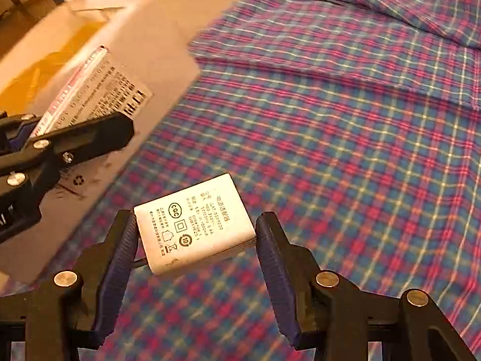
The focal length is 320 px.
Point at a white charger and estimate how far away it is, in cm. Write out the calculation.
Location: (196, 225)
Edge pixels: (143, 246), (244, 208)
Apparent span = sqrt((244 - 143)^2 + (246 - 208)^2) = 108 px
Real span: about 4.1 cm
Depth = focal length * real span / apparent span = 320 * 4.1 / 108 = 12.1 cm
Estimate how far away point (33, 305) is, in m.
0.063
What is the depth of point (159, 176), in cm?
29.1
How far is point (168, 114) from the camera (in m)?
0.339
